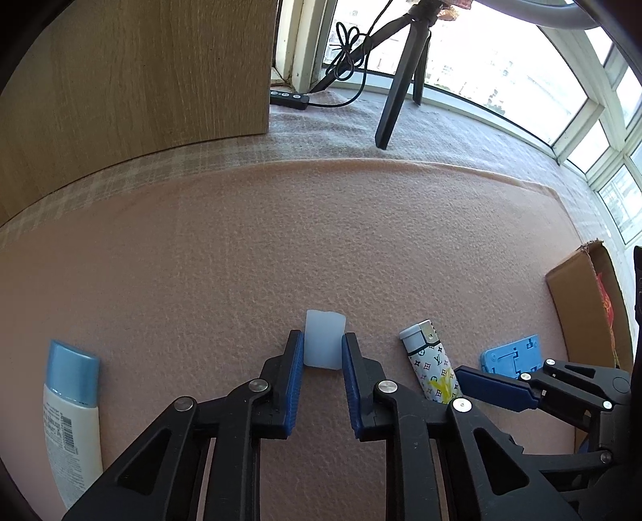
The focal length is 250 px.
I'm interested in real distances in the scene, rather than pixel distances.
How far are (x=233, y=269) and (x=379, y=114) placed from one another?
0.878 ft

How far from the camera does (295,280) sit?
143 millimetres

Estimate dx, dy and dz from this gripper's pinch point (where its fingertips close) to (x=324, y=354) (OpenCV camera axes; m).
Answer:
(0.001, 0.006, -0.010)

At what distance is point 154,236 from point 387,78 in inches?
15.66

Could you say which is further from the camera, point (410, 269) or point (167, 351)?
point (410, 269)

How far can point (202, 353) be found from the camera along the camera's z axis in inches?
4.54

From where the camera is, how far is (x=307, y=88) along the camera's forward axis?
0.829ft

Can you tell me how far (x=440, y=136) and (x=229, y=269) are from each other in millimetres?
316

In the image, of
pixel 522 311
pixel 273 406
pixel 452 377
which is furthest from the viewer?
pixel 522 311

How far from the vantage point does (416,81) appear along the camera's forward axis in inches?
10.09

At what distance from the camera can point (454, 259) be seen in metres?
0.172

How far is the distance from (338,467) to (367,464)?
0.016m

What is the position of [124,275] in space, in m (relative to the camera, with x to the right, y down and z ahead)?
(-0.129, 0.001, 0.123)

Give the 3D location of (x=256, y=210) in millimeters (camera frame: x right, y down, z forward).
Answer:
(-45, -43, 160)

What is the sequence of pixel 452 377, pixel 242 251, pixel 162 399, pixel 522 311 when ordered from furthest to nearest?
pixel 522 311, pixel 242 251, pixel 452 377, pixel 162 399

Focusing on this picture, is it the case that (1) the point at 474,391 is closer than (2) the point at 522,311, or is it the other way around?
(1) the point at 474,391

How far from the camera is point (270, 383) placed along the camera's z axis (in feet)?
0.266

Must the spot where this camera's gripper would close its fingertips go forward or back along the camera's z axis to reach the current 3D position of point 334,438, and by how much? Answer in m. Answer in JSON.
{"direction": "back", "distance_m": 0.023}

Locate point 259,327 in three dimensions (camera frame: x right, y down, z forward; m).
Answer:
(-0.034, 0.029, 0.127)

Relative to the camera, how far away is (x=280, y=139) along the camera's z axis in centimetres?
20.2

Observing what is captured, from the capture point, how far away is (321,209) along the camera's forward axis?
16.9 cm

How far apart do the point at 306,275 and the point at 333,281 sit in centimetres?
1.6

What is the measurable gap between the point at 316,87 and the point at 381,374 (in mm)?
324

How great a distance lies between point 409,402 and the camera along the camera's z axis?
0.069 m

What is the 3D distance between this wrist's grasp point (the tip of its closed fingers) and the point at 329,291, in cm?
2.8

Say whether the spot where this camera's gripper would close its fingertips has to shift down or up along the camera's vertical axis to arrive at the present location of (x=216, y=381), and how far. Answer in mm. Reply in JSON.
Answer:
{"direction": "down", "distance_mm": 21}

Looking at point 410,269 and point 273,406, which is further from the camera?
point 410,269
